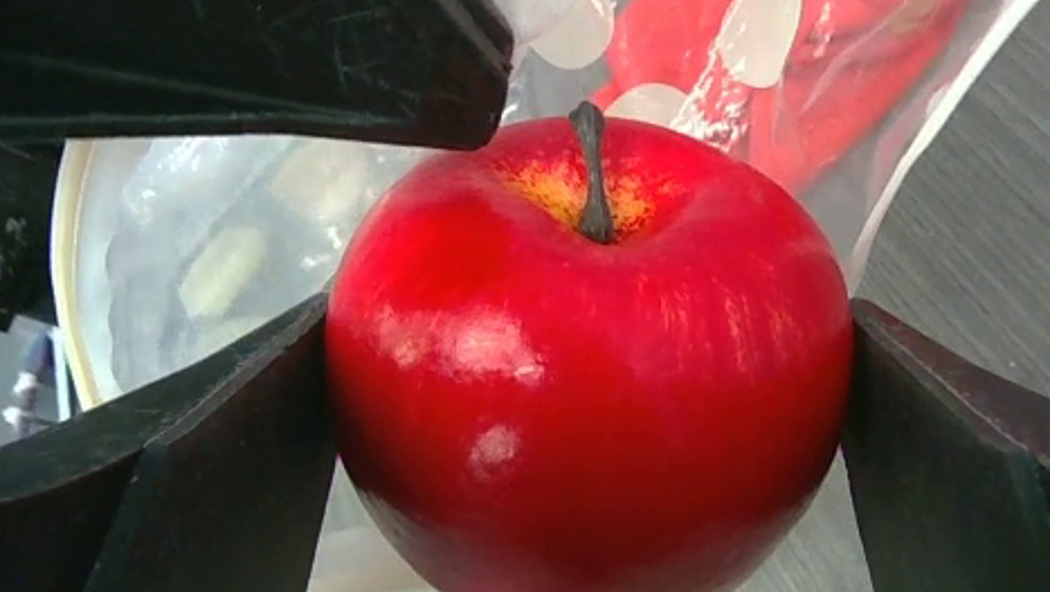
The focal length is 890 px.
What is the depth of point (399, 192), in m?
0.125
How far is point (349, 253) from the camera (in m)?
0.123
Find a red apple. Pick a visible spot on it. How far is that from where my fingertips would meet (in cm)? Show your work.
Where the fingertips would meet: at (588, 316), depth ≈ 14.9 cm
Red apple: at (592, 381), depth ≈ 10.0 cm
Ahead = object depth − fingertip depth = 10.0 − 14.9 = -4.9 cm
Right of the fingertips ≈ 0.1 cm
Down from the fingertips ≈ 0.1 cm
Straight-line distance = √(ahead² + right² + down²) = √((-4.9)² + 0.1² + 0.1²) = 4.9 cm
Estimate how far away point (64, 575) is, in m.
0.069
